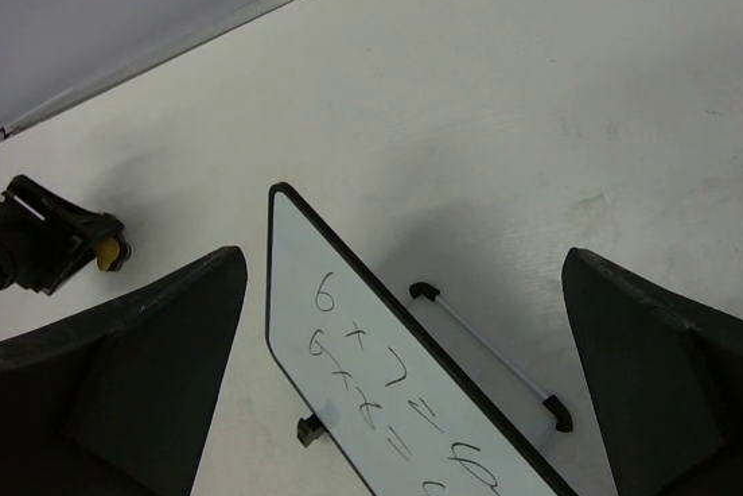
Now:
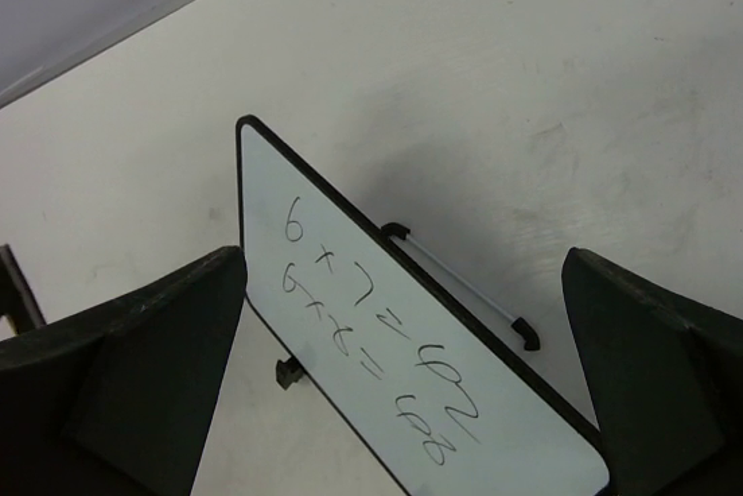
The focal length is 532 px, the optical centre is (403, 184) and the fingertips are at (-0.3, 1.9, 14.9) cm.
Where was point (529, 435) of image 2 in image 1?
out of view
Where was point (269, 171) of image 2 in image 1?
[301, 240]
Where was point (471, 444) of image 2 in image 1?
out of view
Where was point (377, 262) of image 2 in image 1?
[411, 351]
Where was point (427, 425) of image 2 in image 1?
out of view
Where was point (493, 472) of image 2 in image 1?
out of view
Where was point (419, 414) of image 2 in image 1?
out of view
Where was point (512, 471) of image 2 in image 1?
out of view
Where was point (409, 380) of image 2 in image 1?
[438, 469]
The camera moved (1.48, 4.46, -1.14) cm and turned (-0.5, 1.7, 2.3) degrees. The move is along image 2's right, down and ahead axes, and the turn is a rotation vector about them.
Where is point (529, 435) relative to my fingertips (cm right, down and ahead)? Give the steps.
In image 1: out of view, so can't triangulate
Estimated depth ≈ 25.5 cm
Right of the camera ≈ 6.1 cm
Down from the camera ≈ 12.2 cm
From the fingertips = (right, down, depth) - fingertips = (6.1, 12.2, 25.5) - (-0.3, 1.9, 14.9) = (6.4, 10.3, 10.6) cm
Between the fingers? no
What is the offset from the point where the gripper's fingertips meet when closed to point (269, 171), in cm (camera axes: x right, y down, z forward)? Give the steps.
In image 1: (301, 240)
Lens distortion: small
Without the rotation = (301, 240) rotated by (0.5, -1.7, -2.3) degrees = (287, 240)
Shift in y = 240 - 171 = 69 px
Pixels from centre = 240 - 184 = 56 px
Depth = (focal length * move down - pixels from centre * move ahead) / shift = (532 * 4.46 - 56 * (-1.14)) / 69 = (2372.72 - (-63.84)) / 69 = 2436.56 / 69 = 35.3 cm
Right of the camera = (x - centre x) * depth / focal length = (269 - 403) * 35.3 / 532 = -8.9 cm
Down from the camera = (y - centre y) * depth / focal length = (171 - 184) * 35.3 / 532 = -0.9 cm
From the fingertips = (right, down, depth) - fingertips = (-8.9, -0.9, 35.3) - (-0.3, 1.9, 14.9) = (-8.6, -2.8, 20.4) cm
Between the fingers? no
